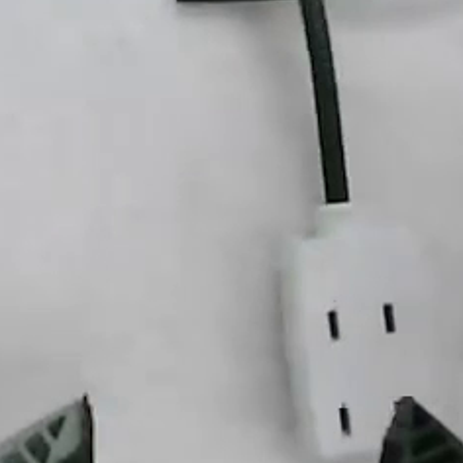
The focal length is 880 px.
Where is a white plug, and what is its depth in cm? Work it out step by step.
Location: (356, 281)
Endpoints: (354, 210), (363, 451)
Apparent size = √((363 − 354)² + (451 − 210)²) = 241 px
Physical size ≈ 5.8 cm
Distance = focal length × physical size ÷ apparent size = 880 × 5.8 ÷ 241 = 21.2 cm
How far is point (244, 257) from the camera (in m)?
0.21
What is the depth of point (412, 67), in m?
0.20
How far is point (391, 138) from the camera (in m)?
0.20
